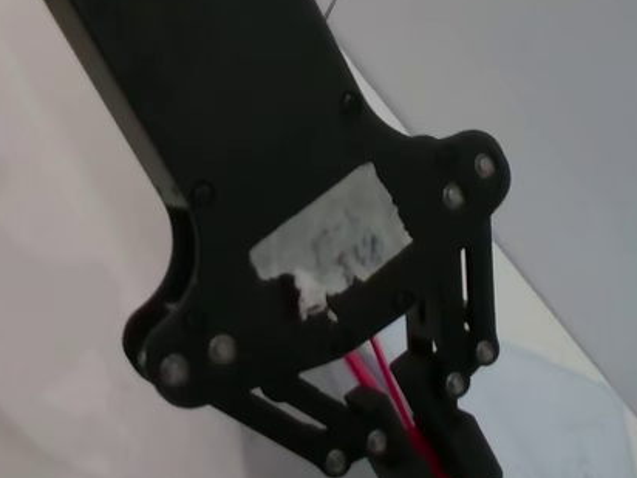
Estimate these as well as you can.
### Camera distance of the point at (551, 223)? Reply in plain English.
The camera is separated from the point at (551, 223) by 19.8 inches.

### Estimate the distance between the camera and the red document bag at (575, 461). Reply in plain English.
The red document bag at (575, 461) is at a depth of 16.8 inches.

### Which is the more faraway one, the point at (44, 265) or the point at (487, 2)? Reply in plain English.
Of the point at (44, 265) and the point at (487, 2), the one with the larger depth is the point at (487, 2).

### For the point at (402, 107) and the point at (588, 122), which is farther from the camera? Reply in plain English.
Checking the point at (402, 107) against the point at (588, 122), the farther from the camera turns out to be the point at (402, 107).

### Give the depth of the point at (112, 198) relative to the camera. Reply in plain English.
The distance from the camera to the point at (112, 198) is 16.1 inches.

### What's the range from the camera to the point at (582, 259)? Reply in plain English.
The depth of the point at (582, 259) is 19.3 inches.

